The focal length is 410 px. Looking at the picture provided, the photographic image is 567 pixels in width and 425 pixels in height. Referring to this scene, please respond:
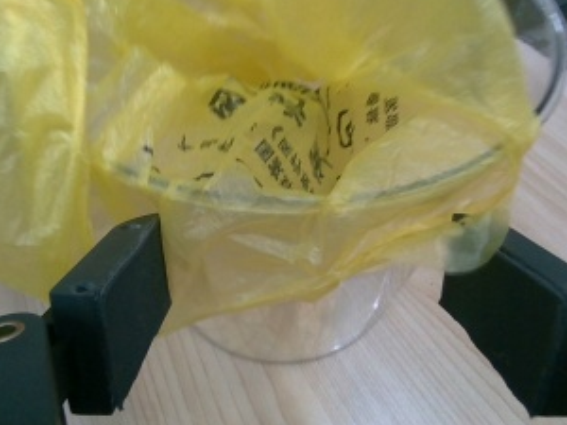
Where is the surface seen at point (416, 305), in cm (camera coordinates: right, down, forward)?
(7.6, 5.3, 23.7)

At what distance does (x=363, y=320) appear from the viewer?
23.0 cm

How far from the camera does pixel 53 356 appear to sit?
0.063 metres

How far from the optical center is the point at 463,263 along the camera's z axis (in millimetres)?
83

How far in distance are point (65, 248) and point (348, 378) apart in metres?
0.162

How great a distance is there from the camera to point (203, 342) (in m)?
0.223

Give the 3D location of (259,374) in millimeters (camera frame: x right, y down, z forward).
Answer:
(-12, 85, 214)

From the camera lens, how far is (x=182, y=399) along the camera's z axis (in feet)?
0.676

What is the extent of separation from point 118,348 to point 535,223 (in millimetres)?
280

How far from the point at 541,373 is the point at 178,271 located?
7.4 centimetres

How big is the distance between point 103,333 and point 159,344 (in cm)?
16.9

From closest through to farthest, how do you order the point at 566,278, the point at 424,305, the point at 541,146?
1. the point at 566,278
2. the point at 424,305
3. the point at 541,146

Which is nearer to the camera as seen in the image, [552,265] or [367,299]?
[552,265]

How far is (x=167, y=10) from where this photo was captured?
0.181 meters

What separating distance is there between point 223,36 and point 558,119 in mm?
282

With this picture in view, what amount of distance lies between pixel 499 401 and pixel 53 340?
21.7 cm

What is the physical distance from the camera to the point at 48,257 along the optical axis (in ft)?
0.339

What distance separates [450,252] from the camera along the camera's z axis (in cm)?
8.3

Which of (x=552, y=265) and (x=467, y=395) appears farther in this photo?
(x=467, y=395)

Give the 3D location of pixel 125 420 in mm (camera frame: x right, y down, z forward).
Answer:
(-78, 103, 200)

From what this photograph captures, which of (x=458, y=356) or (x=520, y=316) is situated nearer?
(x=520, y=316)

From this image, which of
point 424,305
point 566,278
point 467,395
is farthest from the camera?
point 424,305

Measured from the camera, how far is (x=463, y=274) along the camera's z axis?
9.1 centimetres
